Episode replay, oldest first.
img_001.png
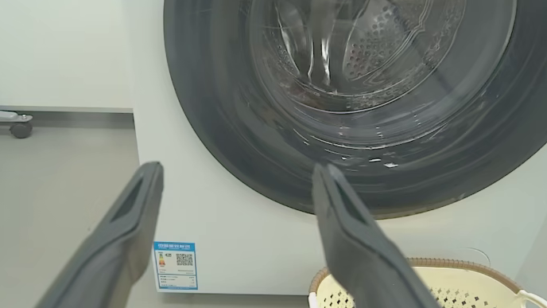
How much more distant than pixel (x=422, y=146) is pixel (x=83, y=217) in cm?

31 cm.

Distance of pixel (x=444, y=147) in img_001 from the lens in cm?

51 cm.

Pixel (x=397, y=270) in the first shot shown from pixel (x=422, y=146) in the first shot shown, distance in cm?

47 cm.

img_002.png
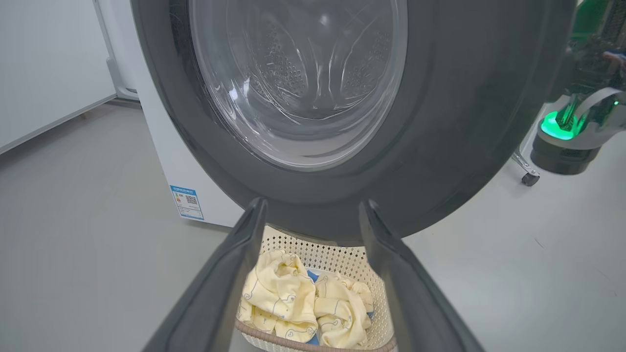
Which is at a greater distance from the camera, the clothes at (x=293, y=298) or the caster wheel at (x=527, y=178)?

The caster wheel.

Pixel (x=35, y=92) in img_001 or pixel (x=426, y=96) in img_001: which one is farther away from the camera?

Pixel (x=35, y=92) in img_001.

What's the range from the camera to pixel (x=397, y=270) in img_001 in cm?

8 cm.

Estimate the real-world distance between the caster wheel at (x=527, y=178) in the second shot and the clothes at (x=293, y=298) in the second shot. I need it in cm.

106 cm.

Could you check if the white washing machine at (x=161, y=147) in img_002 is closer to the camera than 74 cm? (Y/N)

Y.

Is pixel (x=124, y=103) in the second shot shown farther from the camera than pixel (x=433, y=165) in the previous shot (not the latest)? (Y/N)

Y.

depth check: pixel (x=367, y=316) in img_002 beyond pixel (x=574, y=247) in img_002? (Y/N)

N.

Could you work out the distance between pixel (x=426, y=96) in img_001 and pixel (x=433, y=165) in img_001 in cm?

9 cm.

